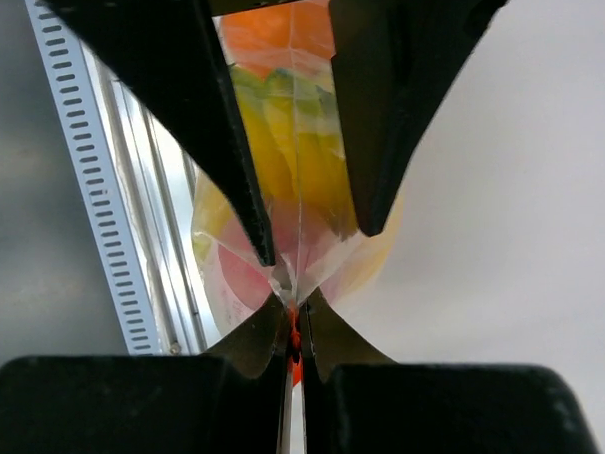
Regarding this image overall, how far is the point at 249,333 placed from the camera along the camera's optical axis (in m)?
0.09

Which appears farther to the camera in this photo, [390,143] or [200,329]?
[200,329]

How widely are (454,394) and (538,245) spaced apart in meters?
0.43

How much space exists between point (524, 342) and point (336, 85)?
414mm

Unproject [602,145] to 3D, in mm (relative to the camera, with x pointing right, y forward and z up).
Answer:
(290, 372, 79)

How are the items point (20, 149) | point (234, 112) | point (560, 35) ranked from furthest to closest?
point (20, 149) > point (560, 35) > point (234, 112)

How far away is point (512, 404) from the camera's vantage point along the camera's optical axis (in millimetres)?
32

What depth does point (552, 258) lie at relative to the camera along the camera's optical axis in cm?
39.9

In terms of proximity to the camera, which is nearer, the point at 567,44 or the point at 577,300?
the point at 567,44

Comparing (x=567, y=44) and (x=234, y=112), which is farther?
(x=567, y=44)

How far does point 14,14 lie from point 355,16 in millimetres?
409

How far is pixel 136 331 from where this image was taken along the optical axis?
433mm

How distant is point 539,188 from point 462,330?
167 millimetres

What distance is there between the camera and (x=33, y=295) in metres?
0.43

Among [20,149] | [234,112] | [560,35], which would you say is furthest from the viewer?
[20,149]

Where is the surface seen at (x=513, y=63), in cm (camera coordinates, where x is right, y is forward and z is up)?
(19.5, 35.8, 15.1)

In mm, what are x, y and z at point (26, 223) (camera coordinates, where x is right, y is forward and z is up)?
(-288, 408, 4)

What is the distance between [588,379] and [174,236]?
0.48 m

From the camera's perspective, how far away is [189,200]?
1.308ft

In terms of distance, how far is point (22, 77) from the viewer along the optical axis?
1.230ft

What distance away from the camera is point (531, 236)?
39.5cm

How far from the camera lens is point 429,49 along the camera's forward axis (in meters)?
0.08

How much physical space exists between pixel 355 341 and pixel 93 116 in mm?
388
